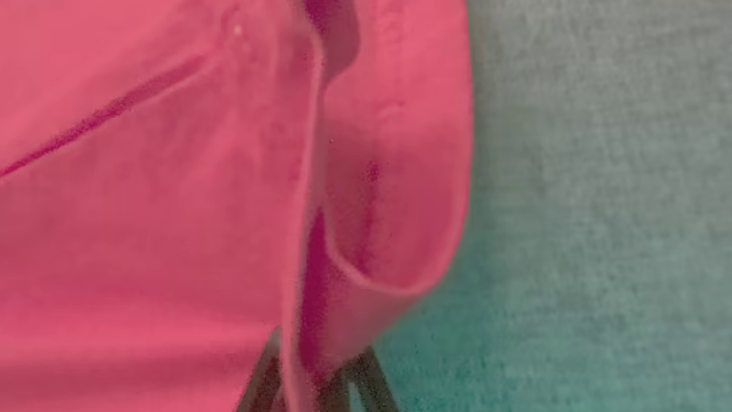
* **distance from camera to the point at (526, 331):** 4.5 in
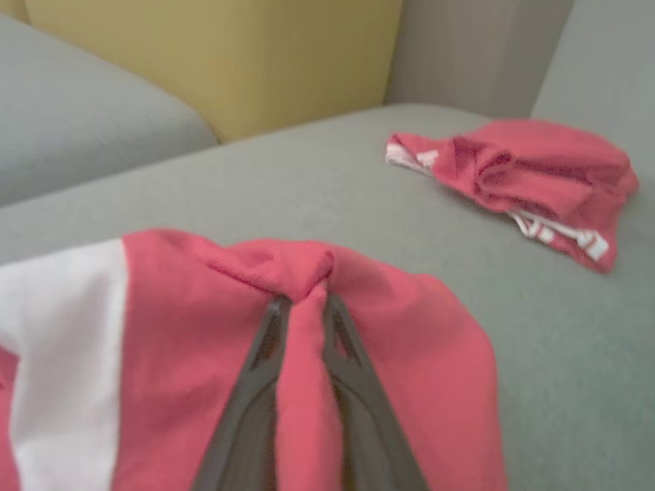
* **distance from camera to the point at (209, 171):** 14.4 in
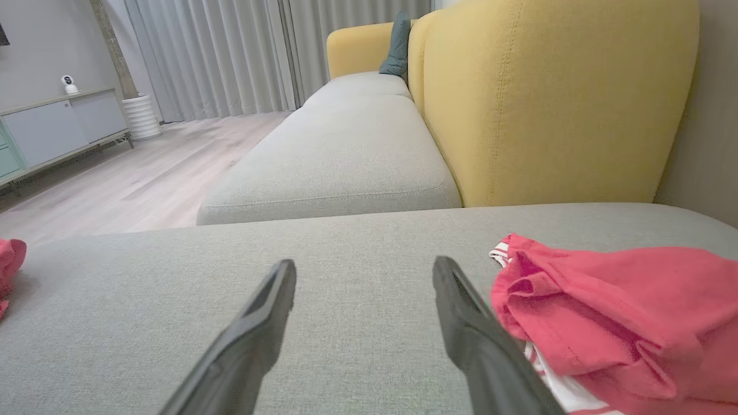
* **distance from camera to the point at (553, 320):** 9.3 in
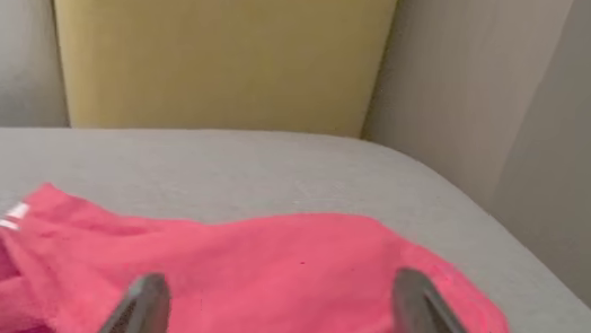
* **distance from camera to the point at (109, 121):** 21.2 in
